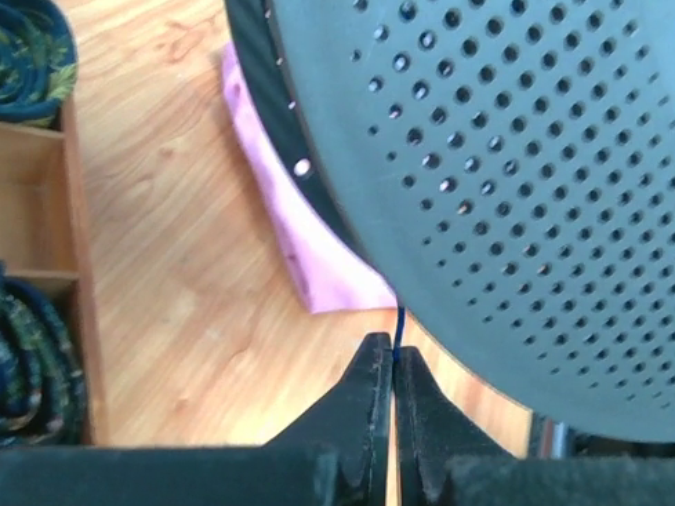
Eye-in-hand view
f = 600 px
Along the viewing direction, how far away is pixel (307,418)? Give it in cm. Leave out the unit. 9.4
Which is further off, pixel (467,423) or pixel (331,364)? pixel (331,364)
Report the point-to-point distance between pixel (581,76) and pixel (394,79). Give it in cm. Leave out the unit. 2.9
Assess if pixel (119,32) is at a larger distance from the camera than pixel (8,87). Reply YES or NO. YES
the depth at pixel (581,76)? Give it in cm. Leave out the unit. 8.5
How far is it from pixel (307,418) over to pixel (8,87)? Give it in cm. Leave out the unit. 31.9
